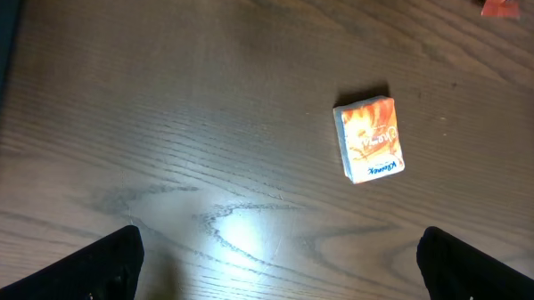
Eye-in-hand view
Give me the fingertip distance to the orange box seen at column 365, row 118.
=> I'd put it at 191 millimetres.
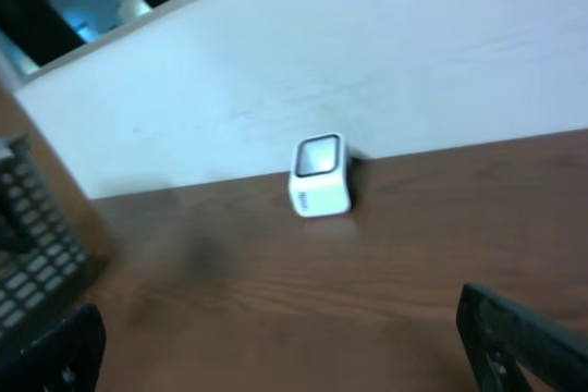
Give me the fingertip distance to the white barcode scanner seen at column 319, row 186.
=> I'd put it at 421 millimetres.
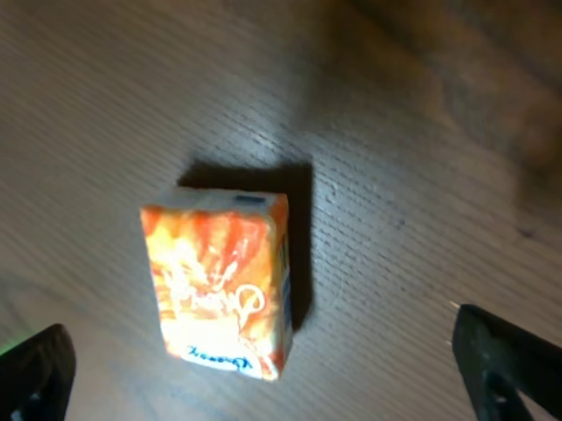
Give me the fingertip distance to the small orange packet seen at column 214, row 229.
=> I'd put it at 45 millimetres.
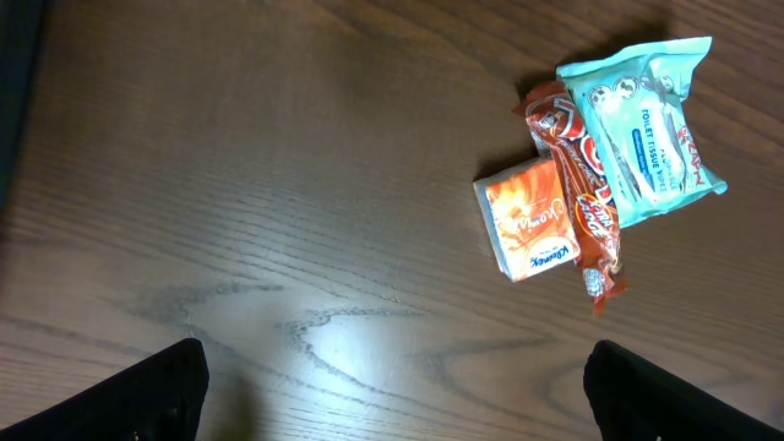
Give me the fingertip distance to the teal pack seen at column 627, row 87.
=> I'd put it at 246 millimetres.
